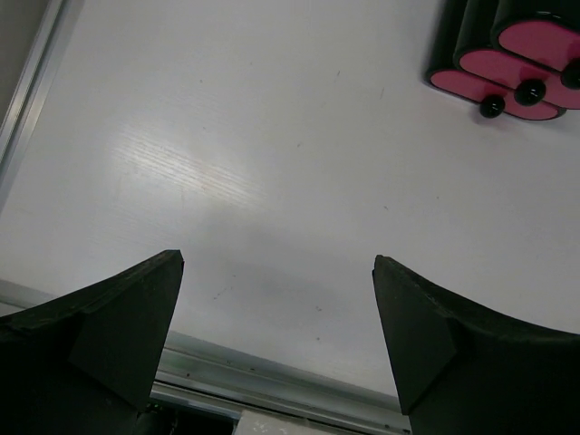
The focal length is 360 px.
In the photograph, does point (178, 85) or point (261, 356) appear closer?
point (178, 85)

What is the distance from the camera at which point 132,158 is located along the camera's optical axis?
415 millimetres

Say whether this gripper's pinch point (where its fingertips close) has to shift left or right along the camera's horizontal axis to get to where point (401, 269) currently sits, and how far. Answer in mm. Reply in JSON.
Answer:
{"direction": "right", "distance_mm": 44}

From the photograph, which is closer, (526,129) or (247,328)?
(247,328)

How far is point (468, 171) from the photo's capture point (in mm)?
492

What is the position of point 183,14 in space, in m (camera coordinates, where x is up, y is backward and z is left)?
(0.244, -0.418, 0.126)

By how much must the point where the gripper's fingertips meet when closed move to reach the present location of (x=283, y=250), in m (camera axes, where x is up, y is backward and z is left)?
(-0.021, -0.303, 0.003)

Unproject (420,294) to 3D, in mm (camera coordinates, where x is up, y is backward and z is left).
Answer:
(-20, -97, -36)

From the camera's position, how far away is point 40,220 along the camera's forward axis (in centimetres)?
40.1

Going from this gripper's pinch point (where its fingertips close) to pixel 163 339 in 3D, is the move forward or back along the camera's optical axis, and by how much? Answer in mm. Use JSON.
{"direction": "back", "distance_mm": 18}

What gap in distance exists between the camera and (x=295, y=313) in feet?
1.506

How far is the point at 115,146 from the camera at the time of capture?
0.412 meters

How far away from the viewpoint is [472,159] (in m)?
0.492

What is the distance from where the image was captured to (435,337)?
8.7 cm

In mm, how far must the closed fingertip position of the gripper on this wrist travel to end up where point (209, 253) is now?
302

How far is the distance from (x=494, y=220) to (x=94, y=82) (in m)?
0.547

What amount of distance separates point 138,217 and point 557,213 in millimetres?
584

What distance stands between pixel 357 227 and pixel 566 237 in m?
0.330

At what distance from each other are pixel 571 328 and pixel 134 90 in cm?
69.6

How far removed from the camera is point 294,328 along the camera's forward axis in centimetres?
45.9

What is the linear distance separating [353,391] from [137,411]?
0.430m

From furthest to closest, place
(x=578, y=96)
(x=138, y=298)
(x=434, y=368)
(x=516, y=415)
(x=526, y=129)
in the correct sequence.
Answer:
(x=526, y=129)
(x=578, y=96)
(x=138, y=298)
(x=434, y=368)
(x=516, y=415)

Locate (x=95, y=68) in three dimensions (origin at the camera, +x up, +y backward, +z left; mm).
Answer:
(175, -404, 223)

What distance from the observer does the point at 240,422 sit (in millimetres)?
445

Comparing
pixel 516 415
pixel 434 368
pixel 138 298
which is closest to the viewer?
pixel 516 415

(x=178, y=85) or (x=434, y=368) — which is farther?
(x=178, y=85)

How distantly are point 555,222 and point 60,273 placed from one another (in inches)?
26.44
